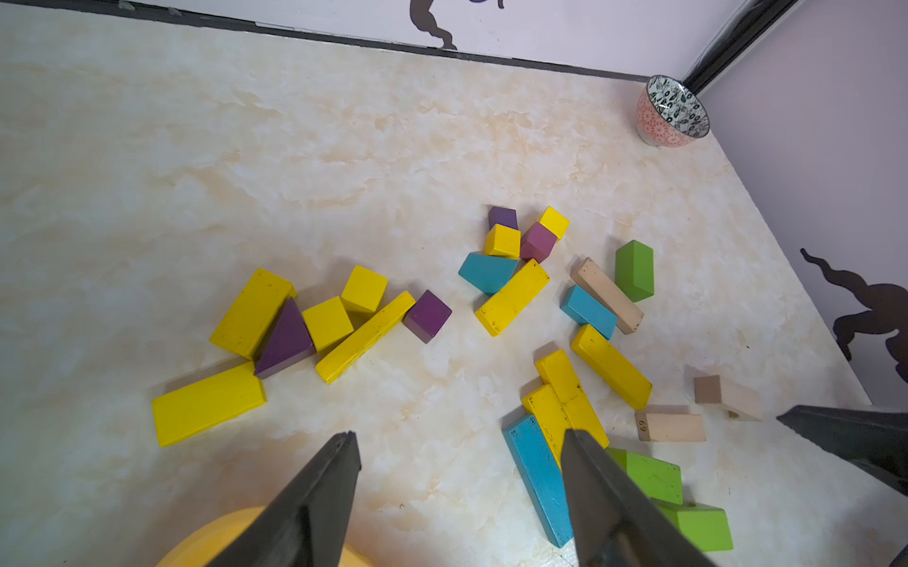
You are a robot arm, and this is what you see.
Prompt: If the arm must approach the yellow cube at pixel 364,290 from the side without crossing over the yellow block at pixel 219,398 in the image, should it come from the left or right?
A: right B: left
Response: A

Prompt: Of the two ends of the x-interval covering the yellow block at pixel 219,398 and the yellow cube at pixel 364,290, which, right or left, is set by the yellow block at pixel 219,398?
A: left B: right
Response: A

